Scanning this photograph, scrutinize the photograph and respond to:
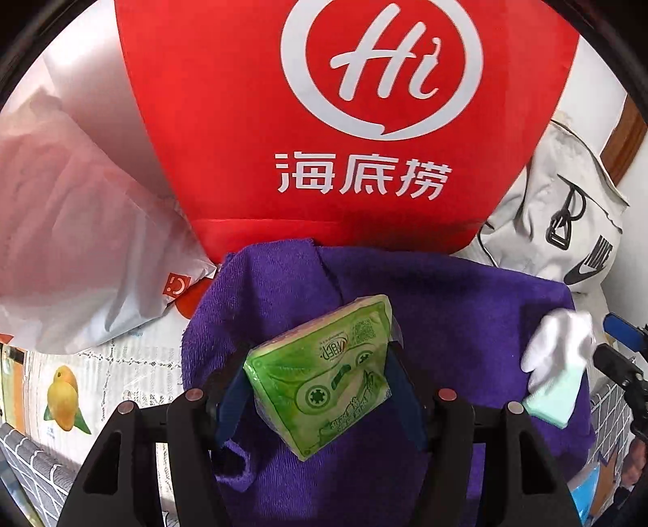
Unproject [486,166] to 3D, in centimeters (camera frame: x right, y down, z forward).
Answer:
(9.8, -6.8, 11.1)

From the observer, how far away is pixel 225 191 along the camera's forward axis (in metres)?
0.127

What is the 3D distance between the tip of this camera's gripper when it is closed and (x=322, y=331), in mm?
32

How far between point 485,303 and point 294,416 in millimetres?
182

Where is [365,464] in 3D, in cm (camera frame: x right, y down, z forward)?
(2.9, 11.5, 12.4)

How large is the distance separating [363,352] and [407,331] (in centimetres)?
7.6

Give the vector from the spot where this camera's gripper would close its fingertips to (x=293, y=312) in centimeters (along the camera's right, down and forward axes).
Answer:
(-1.7, -1.5, 3.1)

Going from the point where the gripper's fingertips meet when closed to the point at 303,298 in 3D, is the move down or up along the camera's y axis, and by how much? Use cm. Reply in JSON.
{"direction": "up", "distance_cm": 2.4}

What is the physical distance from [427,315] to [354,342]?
97mm

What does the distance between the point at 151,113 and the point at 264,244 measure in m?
0.108

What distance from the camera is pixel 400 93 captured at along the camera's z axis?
7.9cm

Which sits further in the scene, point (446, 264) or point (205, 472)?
point (446, 264)

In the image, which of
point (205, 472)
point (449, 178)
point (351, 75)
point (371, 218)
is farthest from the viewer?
point (371, 218)

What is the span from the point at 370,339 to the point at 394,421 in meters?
0.075

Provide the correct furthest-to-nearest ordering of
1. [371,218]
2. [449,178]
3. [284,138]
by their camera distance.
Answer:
[371,218] > [449,178] > [284,138]

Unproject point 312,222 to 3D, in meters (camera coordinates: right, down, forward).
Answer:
(-0.005, -0.037, 0.153)

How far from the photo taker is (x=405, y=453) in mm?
128

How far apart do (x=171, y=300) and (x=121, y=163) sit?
0.361 feet

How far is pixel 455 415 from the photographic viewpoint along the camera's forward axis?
6.3 centimetres

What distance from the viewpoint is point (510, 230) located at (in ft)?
0.607

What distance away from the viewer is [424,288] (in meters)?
0.177

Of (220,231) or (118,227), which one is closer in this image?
(118,227)

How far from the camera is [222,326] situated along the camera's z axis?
0.422ft

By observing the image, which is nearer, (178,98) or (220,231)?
(178,98)

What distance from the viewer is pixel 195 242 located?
0.186 meters

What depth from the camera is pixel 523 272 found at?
18.4 cm

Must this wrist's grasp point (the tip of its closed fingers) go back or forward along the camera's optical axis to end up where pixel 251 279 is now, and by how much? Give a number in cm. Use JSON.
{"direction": "forward", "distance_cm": 2.4}
